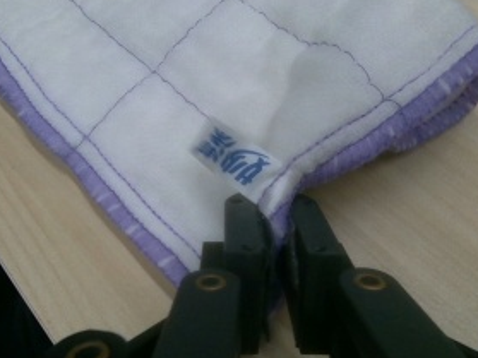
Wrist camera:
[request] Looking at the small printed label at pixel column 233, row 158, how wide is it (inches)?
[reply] Approximately 0.4 in
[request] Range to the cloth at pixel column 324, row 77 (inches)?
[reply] Approximately 3.9 in
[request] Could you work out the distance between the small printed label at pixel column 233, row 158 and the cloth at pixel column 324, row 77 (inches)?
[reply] Approximately 1.3 in
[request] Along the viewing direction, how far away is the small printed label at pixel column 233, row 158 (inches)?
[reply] Approximately 3.8 in
